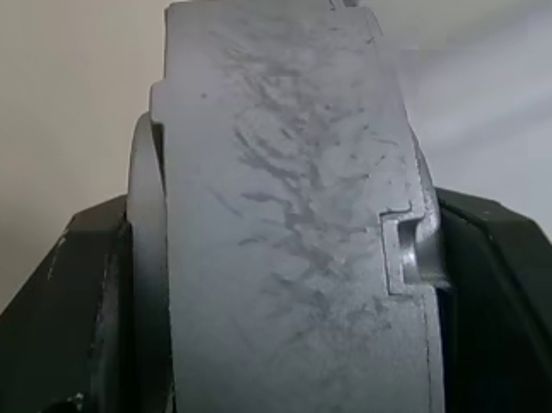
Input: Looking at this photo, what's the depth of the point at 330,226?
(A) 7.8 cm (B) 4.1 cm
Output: A
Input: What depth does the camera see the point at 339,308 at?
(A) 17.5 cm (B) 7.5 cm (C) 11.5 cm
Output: B
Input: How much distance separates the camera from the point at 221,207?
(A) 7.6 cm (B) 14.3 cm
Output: A
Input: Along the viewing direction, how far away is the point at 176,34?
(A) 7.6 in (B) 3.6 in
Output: B
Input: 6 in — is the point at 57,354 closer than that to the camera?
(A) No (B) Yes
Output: B
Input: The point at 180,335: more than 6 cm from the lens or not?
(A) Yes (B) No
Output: A
